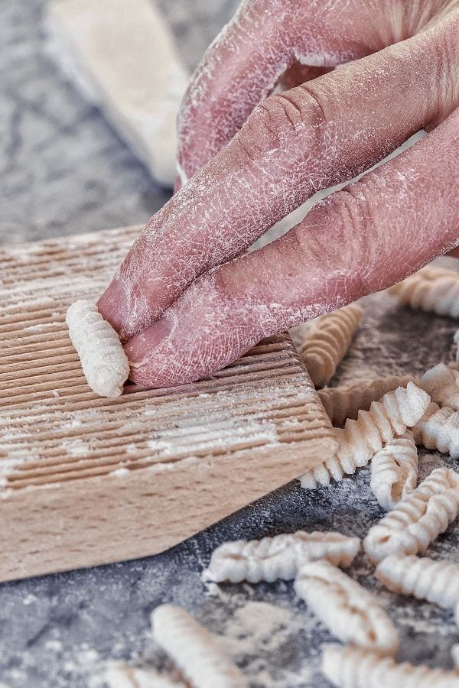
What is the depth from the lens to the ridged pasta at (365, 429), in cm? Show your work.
Edges: (302, 486), (422, 389)
Physical span parallel to the image plane ≈ 3.2 cm
Span in the image = √((422 - 302)² + (486 - 389)²) = 154 px
Focal length ≈ 1670 px
Distance from the camera = focal length × physical span / span in the image = 1670 × 3.2 / 154 = 34.7 cm
